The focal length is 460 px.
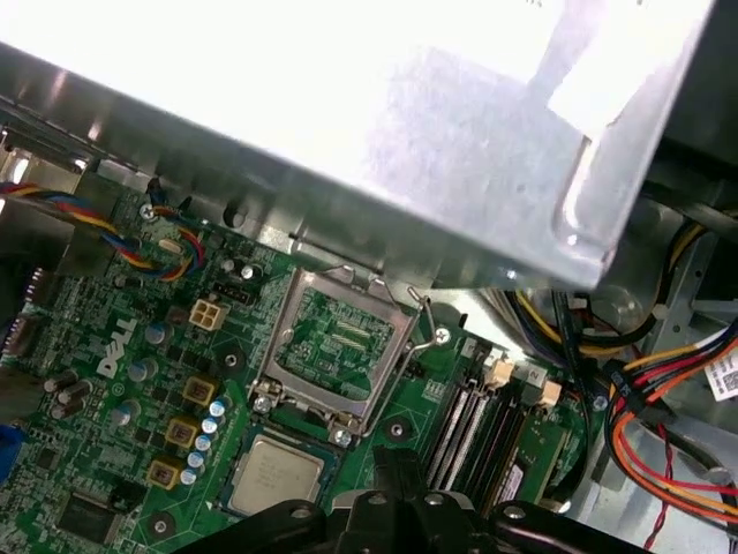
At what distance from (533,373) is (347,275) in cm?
8.6

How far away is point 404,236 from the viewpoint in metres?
0.07

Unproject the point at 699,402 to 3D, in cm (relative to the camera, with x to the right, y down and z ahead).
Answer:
(14.5, 5.3, 19.8)

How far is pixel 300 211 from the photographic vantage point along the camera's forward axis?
0.323ft

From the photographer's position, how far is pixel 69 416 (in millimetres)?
190

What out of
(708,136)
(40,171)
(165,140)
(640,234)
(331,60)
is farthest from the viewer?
(640,234)

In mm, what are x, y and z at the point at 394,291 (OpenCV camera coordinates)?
(11, 4, 191)

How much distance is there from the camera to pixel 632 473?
0.543 feet

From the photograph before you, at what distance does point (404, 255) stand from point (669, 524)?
0.20 m

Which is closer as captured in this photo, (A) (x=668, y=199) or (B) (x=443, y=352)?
(A) (x=668, y=199)

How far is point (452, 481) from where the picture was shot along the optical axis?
7.51 inches

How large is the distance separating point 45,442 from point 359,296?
146mm

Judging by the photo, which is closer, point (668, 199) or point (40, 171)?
point (668, 199)

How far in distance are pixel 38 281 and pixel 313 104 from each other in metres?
0.19

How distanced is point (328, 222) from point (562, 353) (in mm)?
133

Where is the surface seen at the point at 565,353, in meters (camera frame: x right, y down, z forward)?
(0.080, 0.029, 0.186)

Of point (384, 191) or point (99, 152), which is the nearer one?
point (384, 191)

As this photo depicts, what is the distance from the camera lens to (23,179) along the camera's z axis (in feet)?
0.53

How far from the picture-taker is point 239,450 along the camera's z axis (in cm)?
18.8

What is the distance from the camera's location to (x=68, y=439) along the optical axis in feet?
0.62

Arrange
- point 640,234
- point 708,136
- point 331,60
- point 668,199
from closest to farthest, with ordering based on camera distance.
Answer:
point 331,60, point 668,199, point 708,136, point 640,234

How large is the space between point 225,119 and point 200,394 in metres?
0.16

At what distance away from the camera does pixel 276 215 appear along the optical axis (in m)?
0.14
